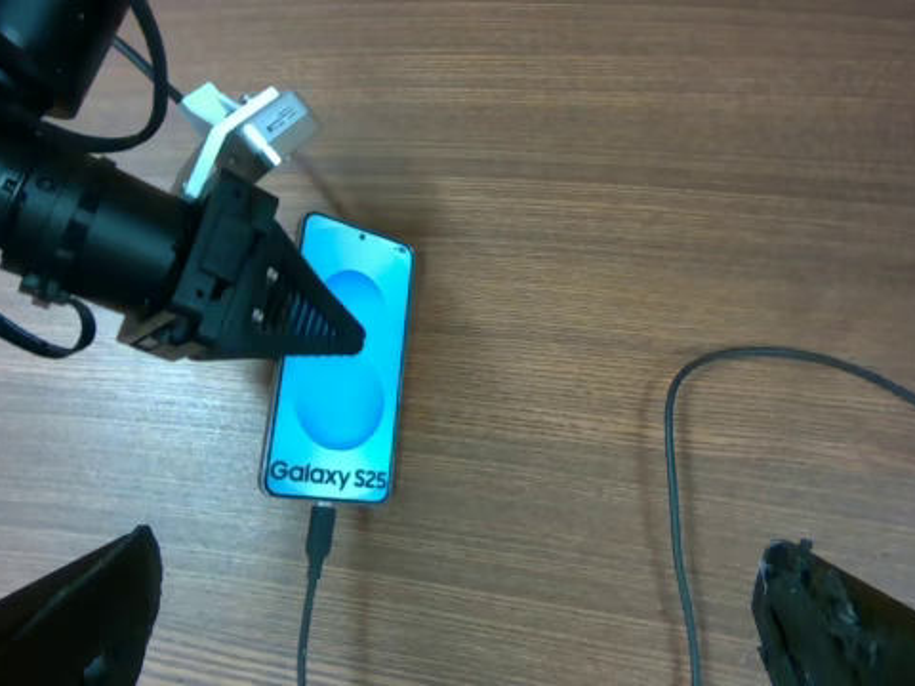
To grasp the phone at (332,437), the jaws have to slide left.
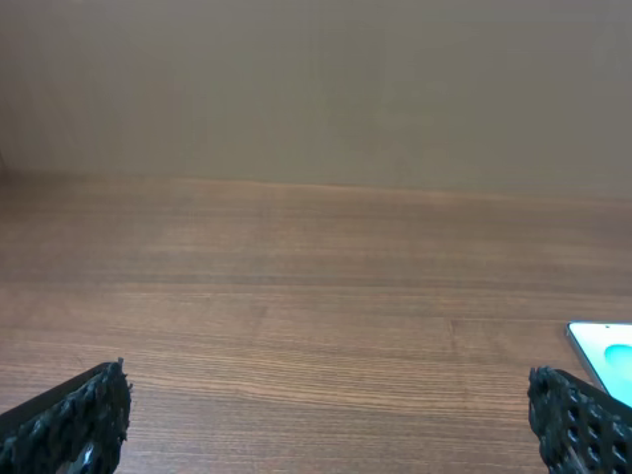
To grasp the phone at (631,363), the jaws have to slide right.
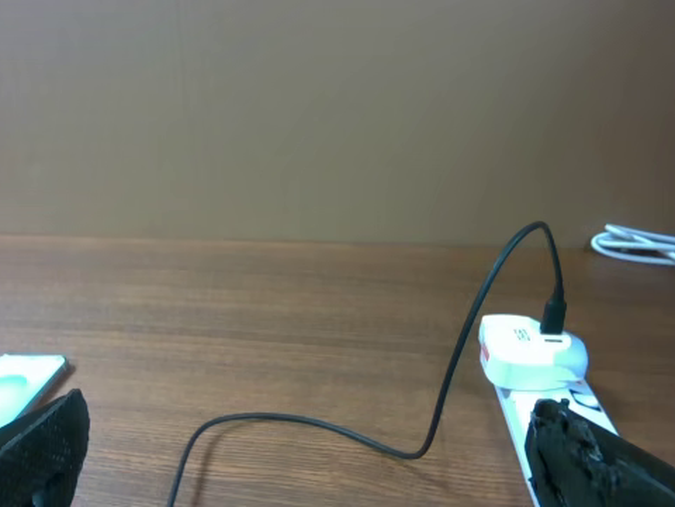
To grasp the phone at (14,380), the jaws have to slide left.
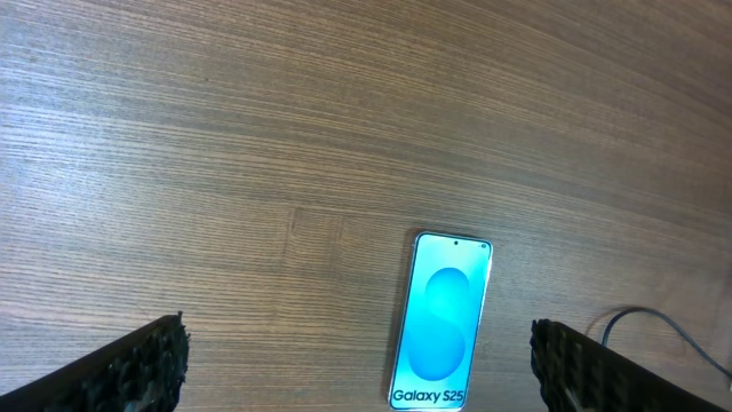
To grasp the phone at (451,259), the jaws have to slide right.
